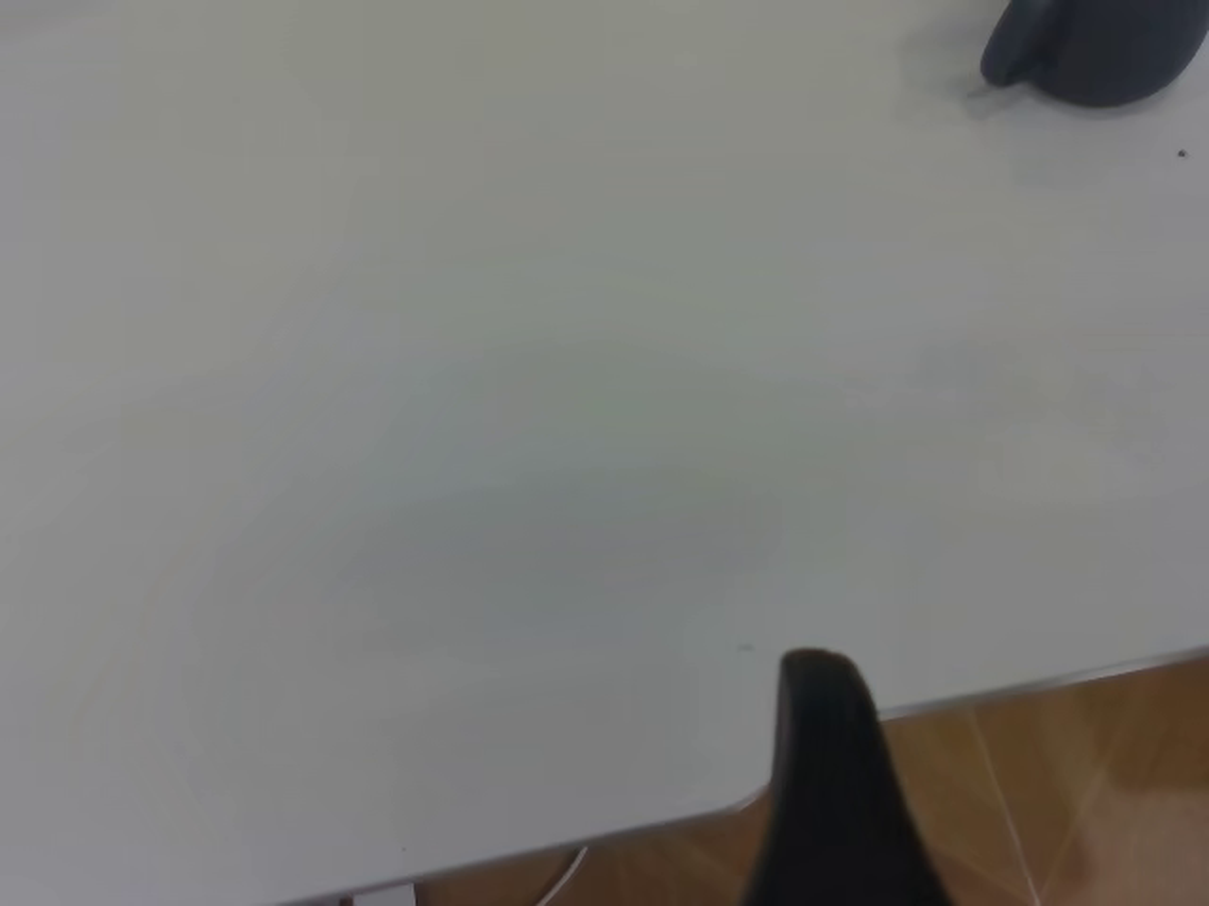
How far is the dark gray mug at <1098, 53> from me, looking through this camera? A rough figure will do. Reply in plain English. Looks like 56 centimetres.
